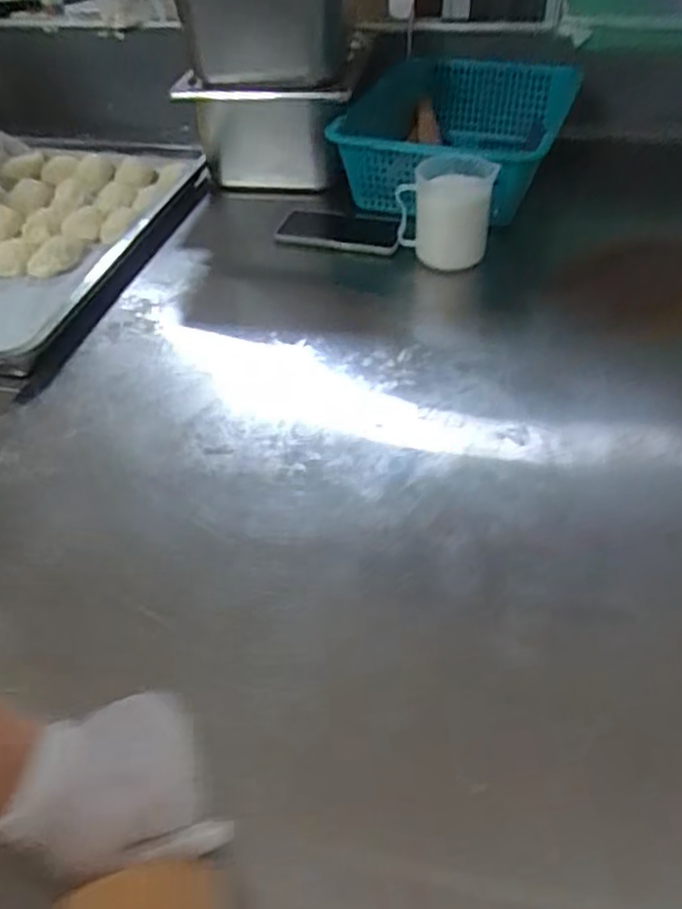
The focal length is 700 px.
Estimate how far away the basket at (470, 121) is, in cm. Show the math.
Edges: (326, 127), (553, 144)
Real size ≈ 32.4 cm
Size in the image = sqrt((553 - 326)^2 + (144 - 127)^2) = 228 px
Depth = focal length * real size / size in the image = 700 * 32.4 / 228 = 99.5 cm
